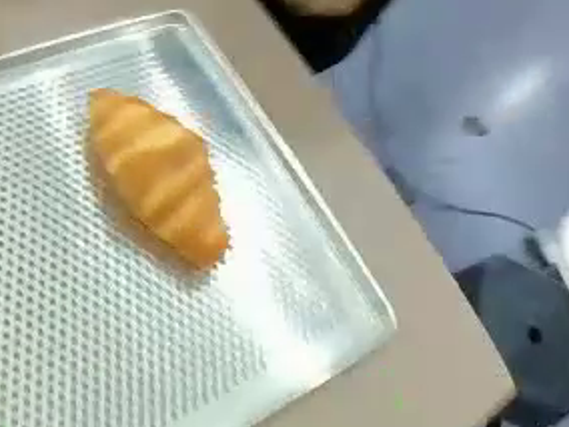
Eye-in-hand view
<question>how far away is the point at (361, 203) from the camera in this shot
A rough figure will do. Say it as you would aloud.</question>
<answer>fifty-eight centimetres</answer>
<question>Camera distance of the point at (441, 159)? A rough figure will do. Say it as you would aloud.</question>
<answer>two hundred three centimetres</answer>
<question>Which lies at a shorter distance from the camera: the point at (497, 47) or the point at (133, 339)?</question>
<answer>the point at (133, 339)</answer>
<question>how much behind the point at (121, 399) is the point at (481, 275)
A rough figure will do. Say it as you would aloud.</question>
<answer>eighty-four centimetres</answer>
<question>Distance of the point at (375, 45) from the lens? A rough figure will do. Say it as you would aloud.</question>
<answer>two hundred thirteen centimetres</answer>
